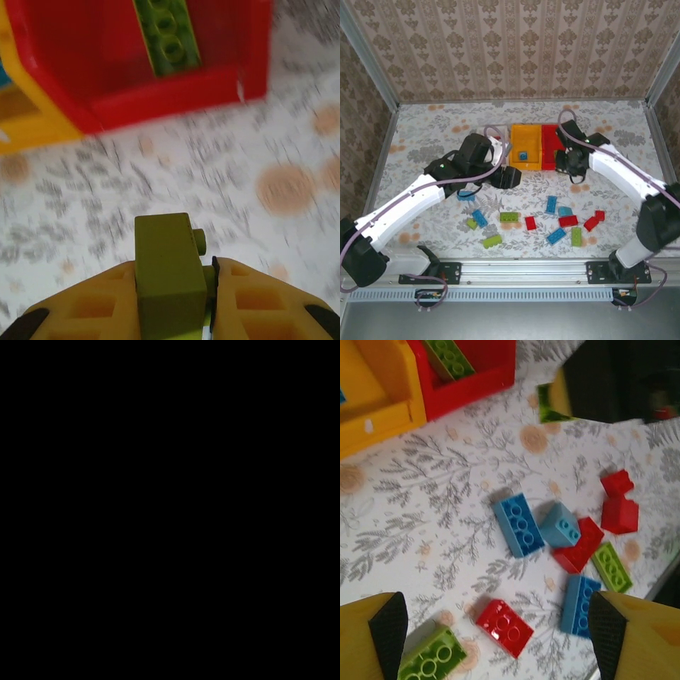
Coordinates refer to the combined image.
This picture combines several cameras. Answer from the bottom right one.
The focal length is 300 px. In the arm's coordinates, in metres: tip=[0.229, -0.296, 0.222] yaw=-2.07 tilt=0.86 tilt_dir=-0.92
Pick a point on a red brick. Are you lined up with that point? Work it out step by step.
Red brick: at (504, 625)
Where the gripper would land, going straight down: (402, 598)
Gap right in the picture ≈ 0.094 m
Gap up in the picture ≈ -0.026 m
Picture right, in the arm's axes = (cos(yaw), sin(yaw)) = (cos(-2.07), sin(-2.07)) = (-0.479, -0.878)
Picture up, in the arm's axes = (-sin(yaw), cos(yaw)) = (0.878, -0.479)
Move = gap right · picture right + gap up · picture up = 0.094 · (-0.479, -0.878) + (-0.026) · (0.878, -0.479) = (-0.068, -0.070) m
Target = tip + move = (0.229, -0.296) + (-0.068, -0.070) = (0.161, -0.366) m
Distance to move = √((-0.068)² + (-0.070)²) = 0.098 m
Lined up (within 0.02 m)? 0.098 ≥ 0.02, so no
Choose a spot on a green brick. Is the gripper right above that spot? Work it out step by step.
Green brick: at (432, 661)
Where the gripper would land, going straight down: (402, 598)
Gap right in the picture ≈ 0.026 m
Gap up in the picture ≈ -0.051 m
Picture right, in the arm's axes = (cos(yaw), sin(yaw)) = (cos(-2.07), sin(-2.07)) = (-0.479, -0.878)
Picture up, in the arm's axes = (-sin(yaw), cos(yaw)) = (0.878, -0.479)
Move = gap right · picture right + gap up · picture up = 0.026 · (-0.479, -0.878) + (-0.051) · (0.878, -0.479) = (-0.057, 0.002) m
Target = tip + move = (0.229, -0.296) + (-0.057, 0.002) = (0.172, -0.294) m
Distance to move = √((-0.057)² + 0.002²) = 0.057 m
Lined up (within 0.02 m)? 0.057 ≥ 0.02, so no
